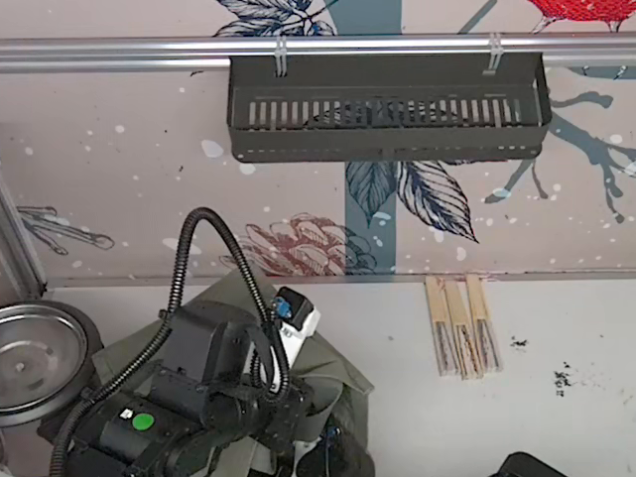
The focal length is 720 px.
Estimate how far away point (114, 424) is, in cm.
53.1
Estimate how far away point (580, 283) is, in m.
1.258
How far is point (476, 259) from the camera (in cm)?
125.3
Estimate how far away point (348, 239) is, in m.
1.226
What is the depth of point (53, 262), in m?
1.244
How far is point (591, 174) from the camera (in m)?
1.129
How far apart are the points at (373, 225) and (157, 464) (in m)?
0.767
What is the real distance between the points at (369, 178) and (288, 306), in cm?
53.2
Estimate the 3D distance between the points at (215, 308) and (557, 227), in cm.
78.2
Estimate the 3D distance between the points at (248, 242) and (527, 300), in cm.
48.3
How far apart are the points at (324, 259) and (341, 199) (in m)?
0.134
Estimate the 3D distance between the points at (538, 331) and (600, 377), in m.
0.120
